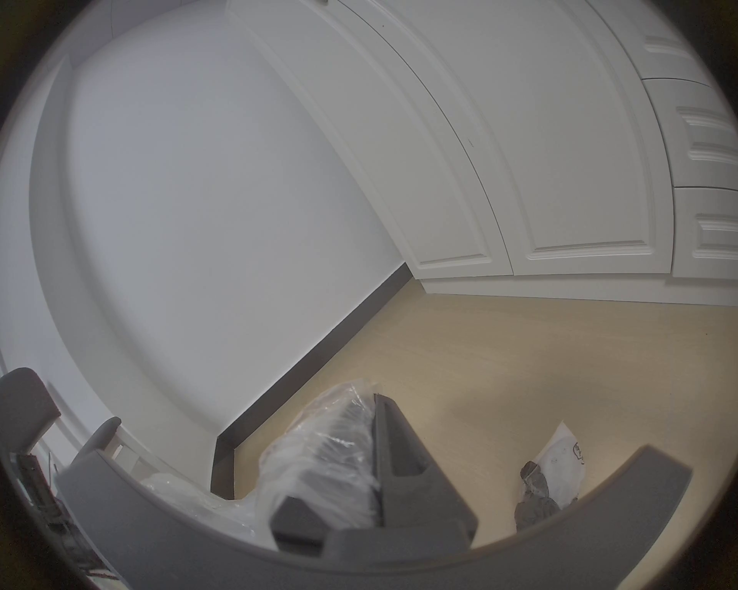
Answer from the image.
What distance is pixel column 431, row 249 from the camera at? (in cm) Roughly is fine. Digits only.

63

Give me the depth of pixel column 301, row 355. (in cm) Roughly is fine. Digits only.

78

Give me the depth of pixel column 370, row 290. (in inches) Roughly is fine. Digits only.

37

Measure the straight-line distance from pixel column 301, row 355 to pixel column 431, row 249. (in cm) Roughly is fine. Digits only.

65

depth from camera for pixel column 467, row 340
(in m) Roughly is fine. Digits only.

0.50

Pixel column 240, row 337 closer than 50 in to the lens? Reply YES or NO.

YES.

